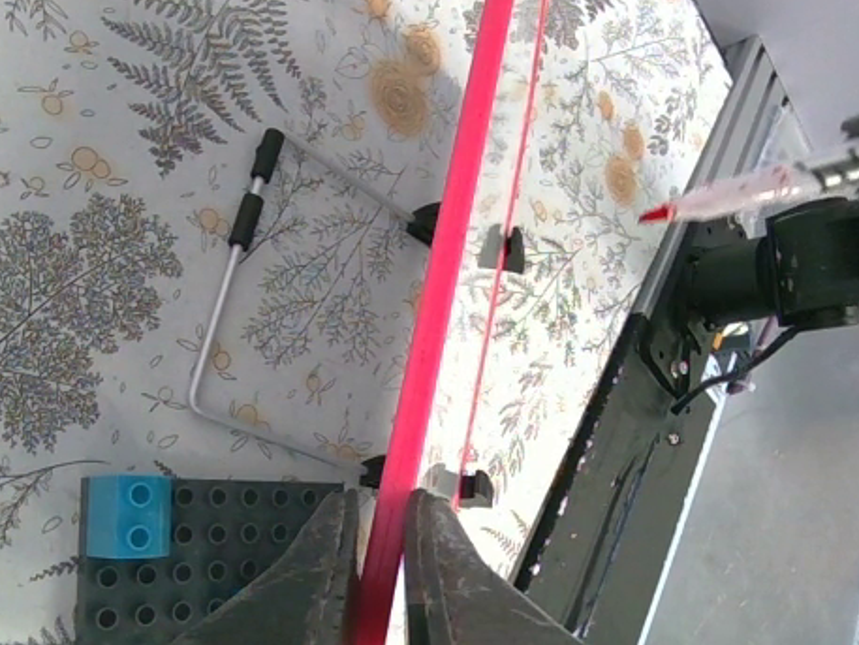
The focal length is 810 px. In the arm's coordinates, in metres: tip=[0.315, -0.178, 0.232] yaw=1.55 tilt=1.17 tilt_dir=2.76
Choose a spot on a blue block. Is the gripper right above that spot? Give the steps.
Blue block: at (130, 497)
Spot straight below the gripper: (36, 531)
Gap right in the picture ≈ 0.026 m
Gap up in the picture ≈ 0.014 m
Picture right, in the arm's axes = (cos(yaw), sin(yaw)) = (cos(1.55), sin(1.55)) = (0.021, 1.000)
Picture up, in the arm's axes = (-sin(yaw), cos(yaw)) = (-1.000, 0.021)
Move = gap right * picture right + gap up * picture up = 0.026 * (0.021, 1.000) + 0.014 * (-1.000, 0.021) = (-0.013, 0.026) m
Target = tip + move = (0.315, -0.178) + (-0.013, 0.026) = (0.302, -0.152) m
Length of the move = sqrt((-0.013)^2 + 0.026^2) = 0.029 m
Lined up (within 0.02 m)? 0.029 >= 0.02, so no
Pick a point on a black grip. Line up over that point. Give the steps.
Black grip: at (247, 220)
Spot straight below the gripper: (36, 531)
Gap right in the picture ≈ 0.082 m
Gap up in the picture ≈ 0.148 m
Picture right, in the arm's axes = (cos(yaw), sin(yaw)) = (cos(1.55), sin(1.55)) = (0.021, 1.000)
Picture up, in the arm's axes = (-sin(yaw), cos(yaw)) = (-1.000, 0.021)
Move = gap right * picture right + gap up * picture up = 0.082 * (0.021, 1.000) + 0.148 * (-1.000, 0.021) = (-0.146, 0.085) m
Target = tip + move = (0.315, -0.178) + (-0.146, 0.085) = (0.169, -0.093) m
Length of the move = sqrt((-0.146)^2 + 0.085^2) = 0.169 m
Lined up before the move (within 0.02 m)? 0.169 >= 0.02, so no
